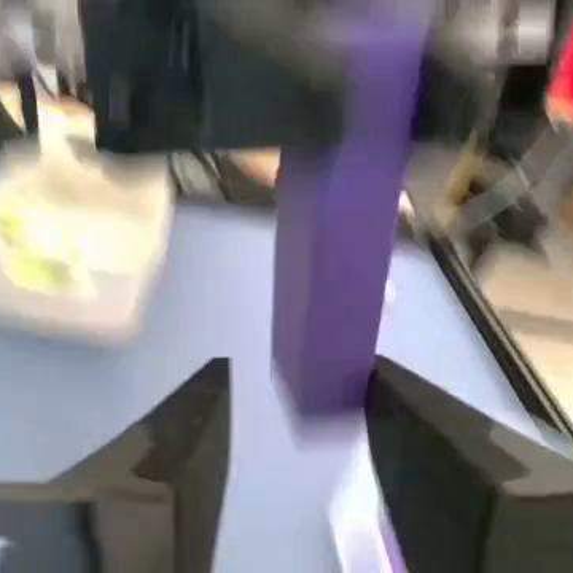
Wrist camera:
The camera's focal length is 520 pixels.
Give me the in-plane correction for aiming the gripper at the purple block @ (341, 182). A rough figure will do. Tell me briefly. 0 centimeters to the right and 4 centimeters up.
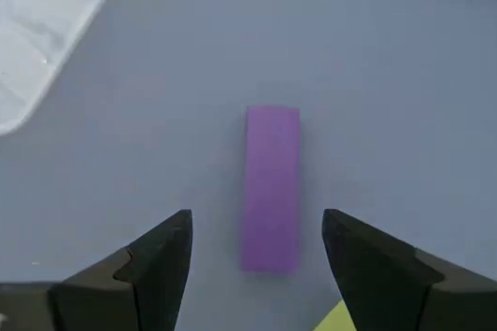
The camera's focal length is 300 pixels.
Give me the in-plane correction for aiming the gripper at the yellow block @ (339, 321). A rough figure will do. Tell me briefly. 4 centimeters to the right and 6 centimeters down.
